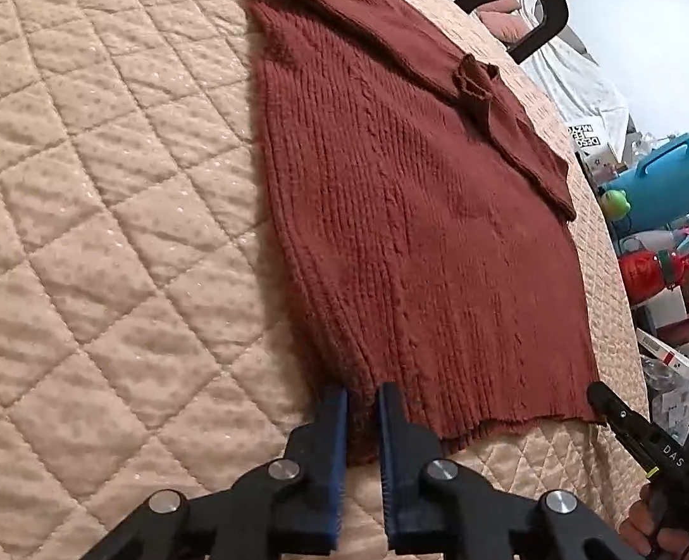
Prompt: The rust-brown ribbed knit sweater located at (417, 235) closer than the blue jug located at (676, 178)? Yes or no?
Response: yes

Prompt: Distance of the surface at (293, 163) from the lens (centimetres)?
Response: approximately 14.3 centimetres

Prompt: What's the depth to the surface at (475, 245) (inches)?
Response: approximately 8.1 inches

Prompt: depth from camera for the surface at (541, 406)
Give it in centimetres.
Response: approximately 20.6 centimetres

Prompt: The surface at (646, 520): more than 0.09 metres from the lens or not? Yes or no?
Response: yes

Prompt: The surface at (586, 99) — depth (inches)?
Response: approximately 69.7 inches

